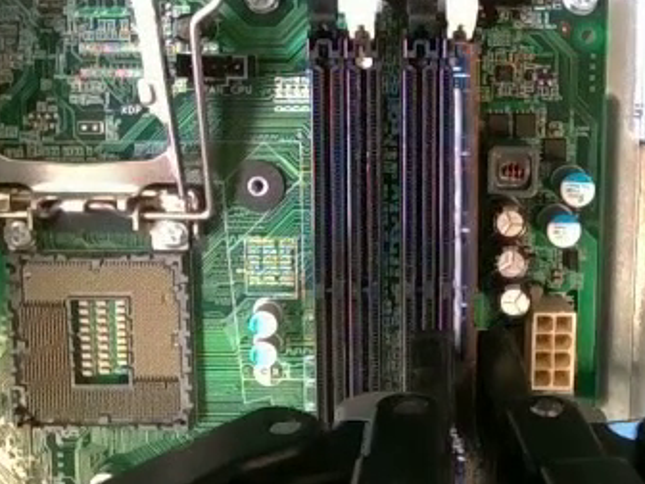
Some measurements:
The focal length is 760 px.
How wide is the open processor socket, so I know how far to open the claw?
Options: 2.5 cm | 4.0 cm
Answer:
4.0 cm
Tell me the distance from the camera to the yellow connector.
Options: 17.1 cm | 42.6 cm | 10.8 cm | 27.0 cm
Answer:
17.1 cm
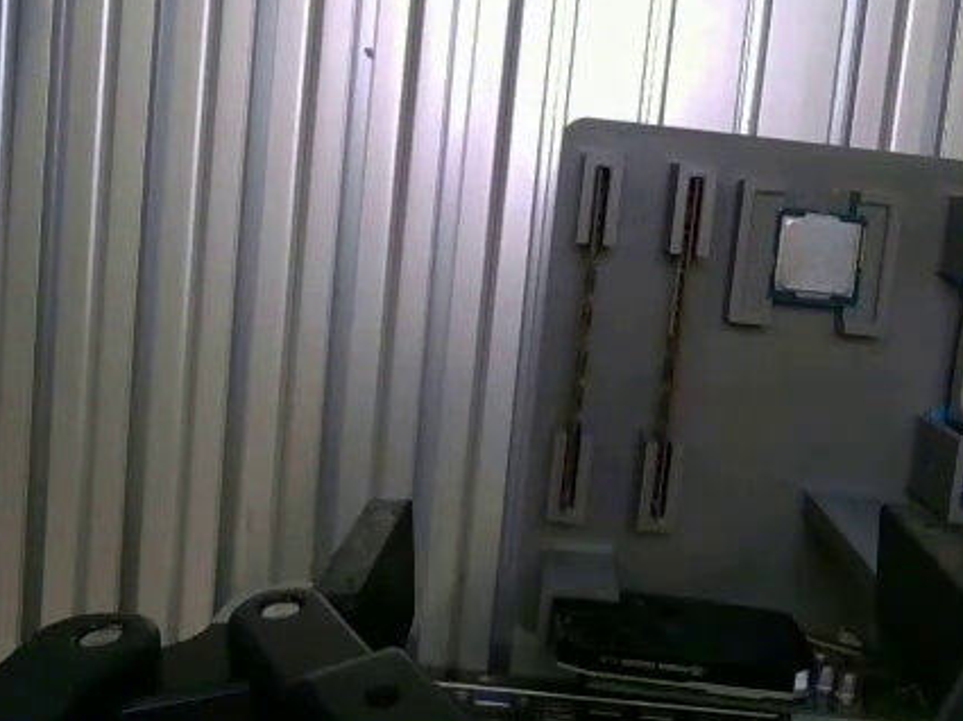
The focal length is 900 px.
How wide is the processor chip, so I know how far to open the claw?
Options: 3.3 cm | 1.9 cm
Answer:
3.3 cm
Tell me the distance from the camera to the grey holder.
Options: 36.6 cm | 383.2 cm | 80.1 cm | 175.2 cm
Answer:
36.6 cm
